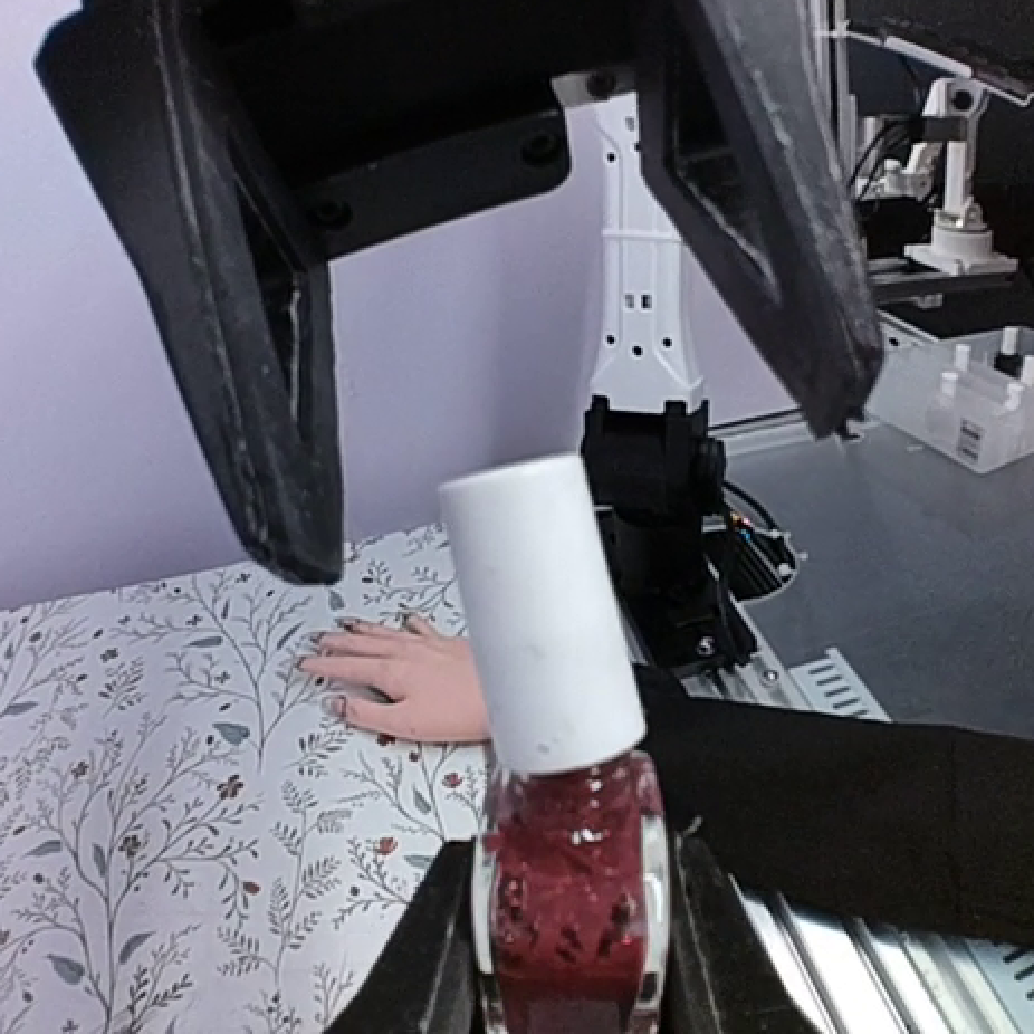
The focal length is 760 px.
depth at the bottle seen at [572, 856] (cm): 7.0
depth of the white cap seen at [539, 599] (cm): 7.1
the white cap seen at [539, 599] physical width (cm): 1.5
